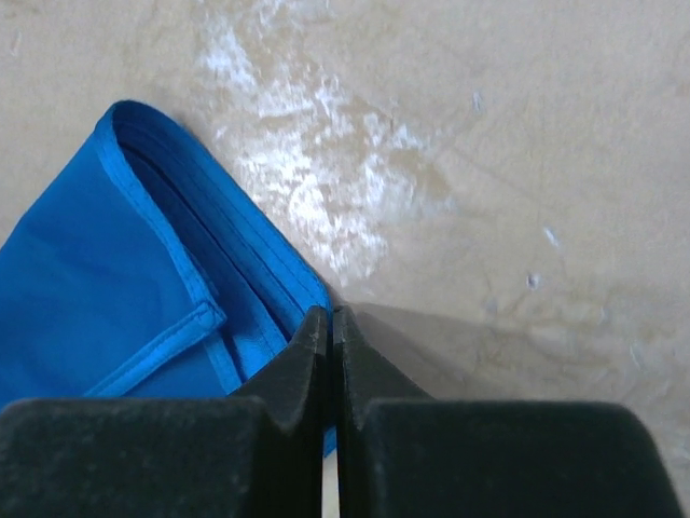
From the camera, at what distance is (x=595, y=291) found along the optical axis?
129 millimetres

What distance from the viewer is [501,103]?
134 mm

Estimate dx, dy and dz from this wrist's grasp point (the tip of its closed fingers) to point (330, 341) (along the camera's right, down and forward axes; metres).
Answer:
(0.001, 0.003, -0.034)

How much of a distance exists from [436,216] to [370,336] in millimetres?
43

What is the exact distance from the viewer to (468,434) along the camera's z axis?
0.03 m

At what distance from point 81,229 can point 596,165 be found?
6.41 inches

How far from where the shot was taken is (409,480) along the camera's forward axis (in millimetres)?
30

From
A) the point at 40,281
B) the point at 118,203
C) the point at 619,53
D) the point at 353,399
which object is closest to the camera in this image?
the point at 353,399

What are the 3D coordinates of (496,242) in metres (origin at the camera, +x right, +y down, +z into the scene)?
(0.044, -0.005, 0.137)

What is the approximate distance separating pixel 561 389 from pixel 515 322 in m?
0.02

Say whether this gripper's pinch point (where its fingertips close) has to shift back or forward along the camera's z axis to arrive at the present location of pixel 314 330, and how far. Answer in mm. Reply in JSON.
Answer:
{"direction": "back", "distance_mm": 32}

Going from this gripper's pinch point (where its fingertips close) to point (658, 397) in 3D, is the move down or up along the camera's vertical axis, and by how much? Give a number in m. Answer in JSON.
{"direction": "down", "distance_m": 0.020}

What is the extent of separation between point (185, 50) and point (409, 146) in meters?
0.09

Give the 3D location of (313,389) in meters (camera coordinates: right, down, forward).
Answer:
(-0.006, 0.023, 0.082)

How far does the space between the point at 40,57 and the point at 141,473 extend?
216 millimetres

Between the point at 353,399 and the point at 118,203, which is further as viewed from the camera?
the point at 118,203

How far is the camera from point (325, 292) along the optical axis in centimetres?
15.2

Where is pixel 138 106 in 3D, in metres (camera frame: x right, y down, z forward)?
(-0.068, -0.050, 0.152)

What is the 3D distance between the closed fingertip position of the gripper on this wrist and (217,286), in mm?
40

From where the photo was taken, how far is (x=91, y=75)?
0.18 meters

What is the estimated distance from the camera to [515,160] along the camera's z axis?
0.13 m

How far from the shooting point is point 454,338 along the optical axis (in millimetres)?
142

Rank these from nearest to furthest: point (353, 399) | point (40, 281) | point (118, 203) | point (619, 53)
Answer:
point (353, 399), point (619, 53), point (118, 203), point (40, 281)

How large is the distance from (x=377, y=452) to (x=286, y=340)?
123mm

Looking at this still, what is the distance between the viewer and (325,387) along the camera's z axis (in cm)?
8.3

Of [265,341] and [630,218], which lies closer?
[630,218]

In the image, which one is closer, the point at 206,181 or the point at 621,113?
the point at 621,113
